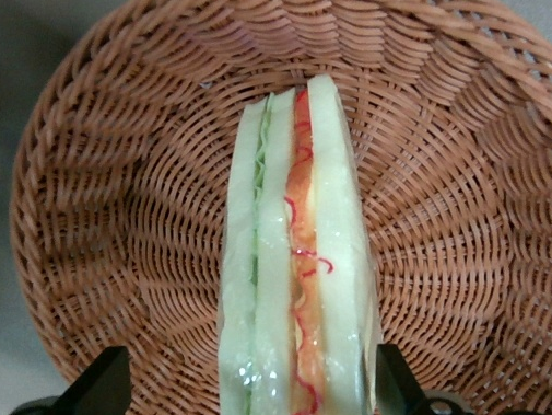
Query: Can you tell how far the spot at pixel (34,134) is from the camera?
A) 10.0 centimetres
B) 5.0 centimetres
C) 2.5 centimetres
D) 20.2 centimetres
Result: D
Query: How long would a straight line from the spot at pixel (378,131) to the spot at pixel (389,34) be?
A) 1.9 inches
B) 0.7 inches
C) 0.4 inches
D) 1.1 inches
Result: A
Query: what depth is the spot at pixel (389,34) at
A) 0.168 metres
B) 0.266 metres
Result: A
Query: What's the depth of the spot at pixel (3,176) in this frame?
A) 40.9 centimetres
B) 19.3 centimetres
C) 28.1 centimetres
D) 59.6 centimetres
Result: C
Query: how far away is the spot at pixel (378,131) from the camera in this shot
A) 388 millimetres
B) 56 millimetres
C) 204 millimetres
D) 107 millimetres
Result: C
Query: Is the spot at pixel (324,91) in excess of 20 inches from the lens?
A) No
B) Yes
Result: A
